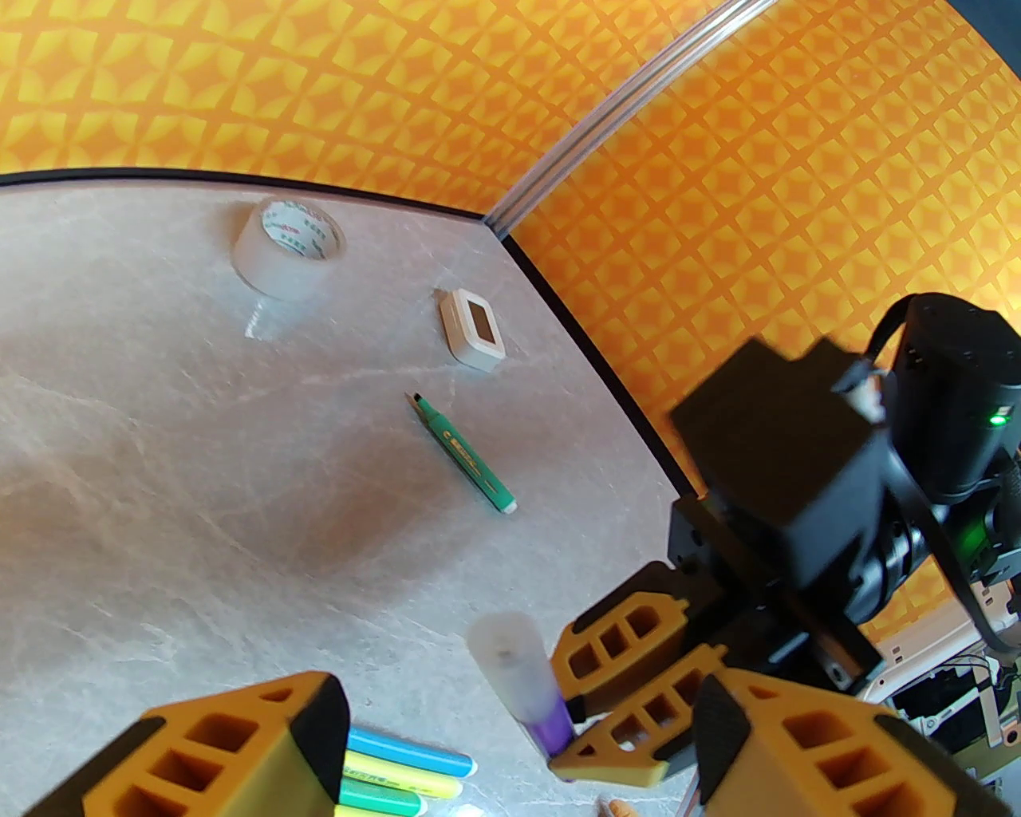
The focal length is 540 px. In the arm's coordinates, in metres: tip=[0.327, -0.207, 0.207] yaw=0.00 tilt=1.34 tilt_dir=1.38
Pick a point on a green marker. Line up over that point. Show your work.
Green marker: at (467, 463)
Spot straight below the gripper: (229, 752)
Offset right in the picture ≈ 0.132 m
Offset up in the picture ≈ 0.255 m
Picture right, in the arm's axes = (cos(yaw), sin(yaw)) = (cos(0.00), sin(0.00)) = (1.000, 0.000)
Picture up, in the arm's axes = (-sin(yaw), cos(yaw)) = (0.000, 1.000)
Move = offset right · picture right + offset up · picture up = 0.132 · (1.000, 0.000) + 0.255 · (0.000, 1.000) = (0.132, 0.255) m
Target = tip + move = (0.327, -0.207) + (0.132, 0.255) = (0.459, 0.048) m
Distance to move = √(0.132² + 0.255²) = 0.287 m
Already lined up (within 0.02 m)? 0.287 ≥ 0.02, so no
